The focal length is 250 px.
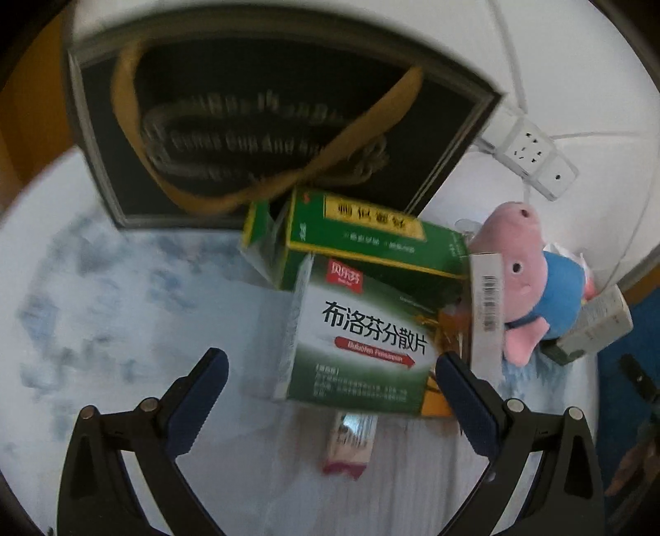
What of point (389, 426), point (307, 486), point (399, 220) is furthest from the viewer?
point (399, 220)

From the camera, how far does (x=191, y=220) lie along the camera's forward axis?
0.581 ft

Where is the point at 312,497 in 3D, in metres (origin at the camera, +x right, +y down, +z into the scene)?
(-0.011, 0.142, 0.120)

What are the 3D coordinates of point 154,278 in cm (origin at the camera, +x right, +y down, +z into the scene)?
(-13.4, 0.0, 16.2)

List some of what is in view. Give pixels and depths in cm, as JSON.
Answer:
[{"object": "medicine box", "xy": [355, 342], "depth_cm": 13.5}]

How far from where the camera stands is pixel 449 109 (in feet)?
0.384

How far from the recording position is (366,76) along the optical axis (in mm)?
100

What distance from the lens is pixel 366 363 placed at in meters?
0.133

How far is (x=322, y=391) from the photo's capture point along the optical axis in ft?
0.377

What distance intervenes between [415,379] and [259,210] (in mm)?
149

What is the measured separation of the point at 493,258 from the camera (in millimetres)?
142

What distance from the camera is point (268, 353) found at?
0.535 ft

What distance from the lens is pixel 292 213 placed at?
157mm

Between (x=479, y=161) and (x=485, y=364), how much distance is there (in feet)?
0.969

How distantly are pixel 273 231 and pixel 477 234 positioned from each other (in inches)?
6.75

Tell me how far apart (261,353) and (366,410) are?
0.079 meters

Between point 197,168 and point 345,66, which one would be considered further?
point 197,168

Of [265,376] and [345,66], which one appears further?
[265,376]
